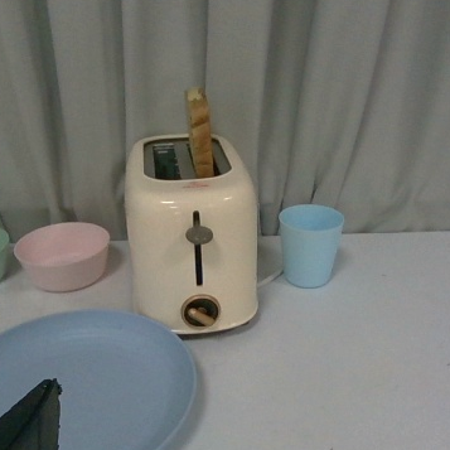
- the blue plate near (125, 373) camera distance: 47.9 centimetres
- end effector to the cream two-slot toaster axial: 34.4 centimetres
- the blue plate lateral offset from the fingertips: left by 8.4 centimetres
